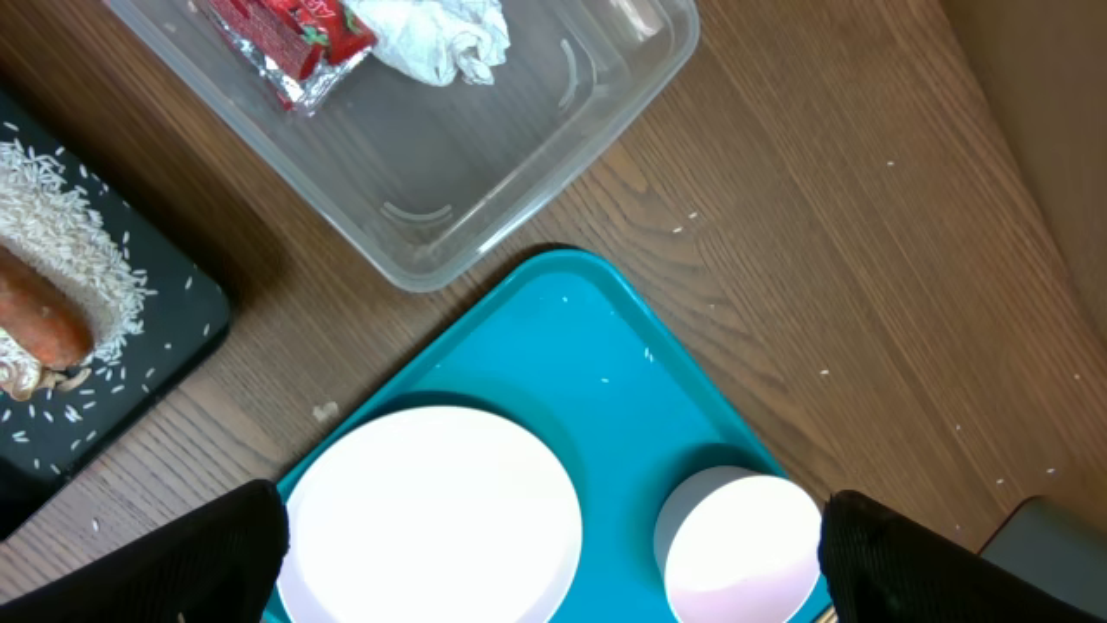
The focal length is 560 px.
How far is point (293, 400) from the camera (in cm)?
33.1
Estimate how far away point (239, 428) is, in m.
0.33
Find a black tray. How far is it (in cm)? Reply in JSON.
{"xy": [185, 314], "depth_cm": 29.9}
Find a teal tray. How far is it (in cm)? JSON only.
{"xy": [559, 355], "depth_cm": 36.5}
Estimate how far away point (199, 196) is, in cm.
30.3
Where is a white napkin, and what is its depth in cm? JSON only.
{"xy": [443, 35], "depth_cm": 27.8}
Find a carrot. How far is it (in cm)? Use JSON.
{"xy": [44, 322], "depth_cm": 27.7}
